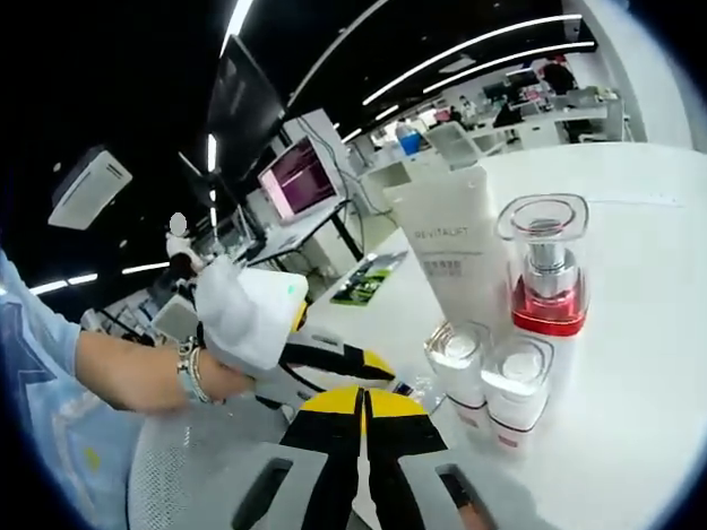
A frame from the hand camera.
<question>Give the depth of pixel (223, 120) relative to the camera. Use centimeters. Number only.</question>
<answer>68.5</answer>
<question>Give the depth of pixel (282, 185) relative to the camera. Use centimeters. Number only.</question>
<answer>82.6</answer>
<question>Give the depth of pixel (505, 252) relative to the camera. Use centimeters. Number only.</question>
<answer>8.8</answer>
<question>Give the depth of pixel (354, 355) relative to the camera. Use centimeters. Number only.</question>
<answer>22.6</answer>
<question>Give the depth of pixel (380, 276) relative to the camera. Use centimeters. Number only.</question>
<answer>46.5</answer>
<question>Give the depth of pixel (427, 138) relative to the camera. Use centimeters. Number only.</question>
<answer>183.0</answer>
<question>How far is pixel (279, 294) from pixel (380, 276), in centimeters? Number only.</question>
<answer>32.9</answer>
